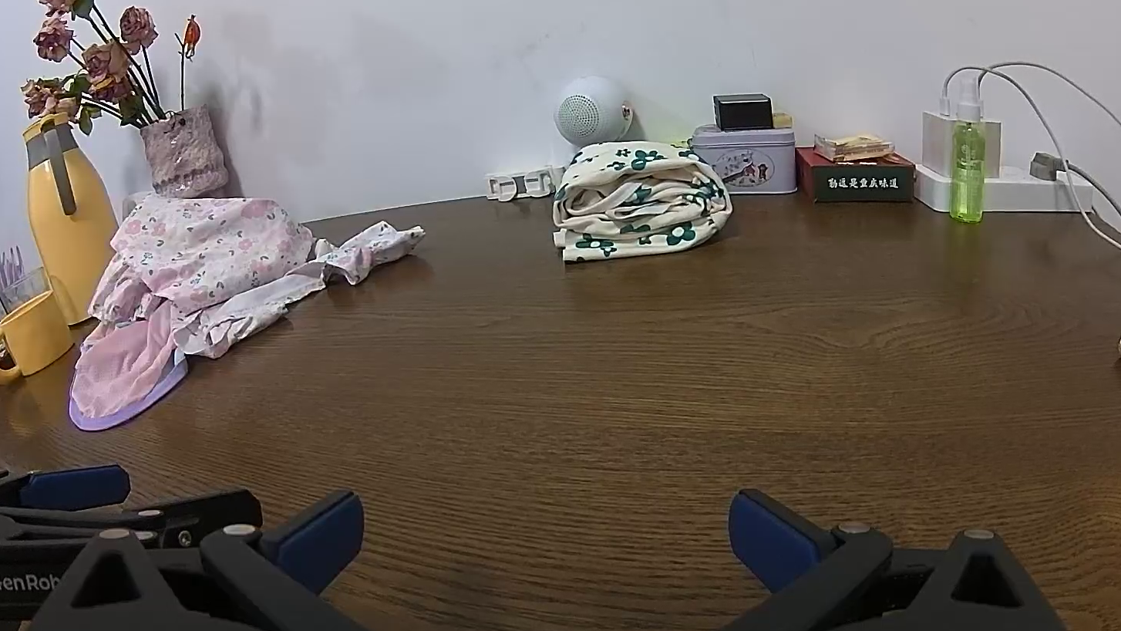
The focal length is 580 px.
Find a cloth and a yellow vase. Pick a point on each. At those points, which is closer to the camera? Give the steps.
Cloth: pixel (644, 197), depth ≈ 42.3 cm
Yellow vase: pixel (66, 197), depth ≈ 57.1 cm
Comparison: 42.3 < 57.1
Closer: cloth
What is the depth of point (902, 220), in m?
0.409
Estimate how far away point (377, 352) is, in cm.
36.2
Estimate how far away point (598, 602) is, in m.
0.174
